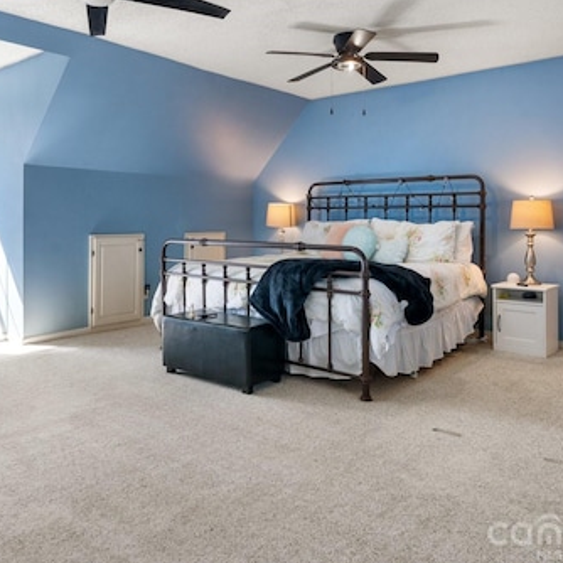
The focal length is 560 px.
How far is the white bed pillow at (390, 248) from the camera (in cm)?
509.8
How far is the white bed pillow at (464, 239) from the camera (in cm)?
509.0
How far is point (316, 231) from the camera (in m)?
5.957
